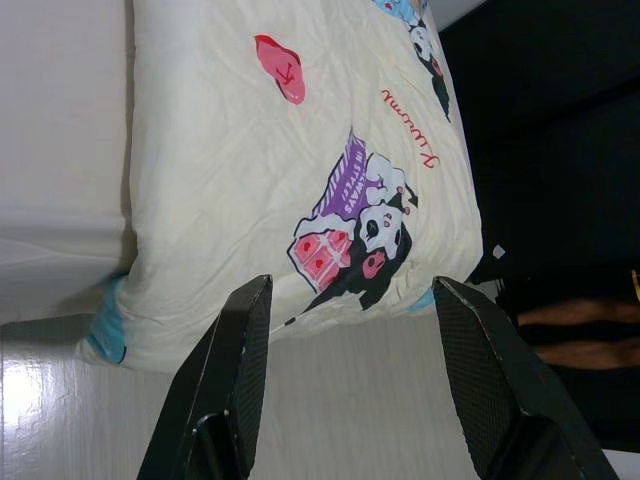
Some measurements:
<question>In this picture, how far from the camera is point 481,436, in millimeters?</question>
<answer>83 mm</answer>
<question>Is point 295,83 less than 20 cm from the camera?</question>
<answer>No</answer>
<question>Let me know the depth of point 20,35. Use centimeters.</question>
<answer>26.2 cm</answer>
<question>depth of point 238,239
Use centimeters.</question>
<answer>34.6 cm</answer>
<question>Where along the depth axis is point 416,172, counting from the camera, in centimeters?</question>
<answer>61.4 cm</answer>
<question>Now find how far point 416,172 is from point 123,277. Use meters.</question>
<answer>0.439 m</answer>
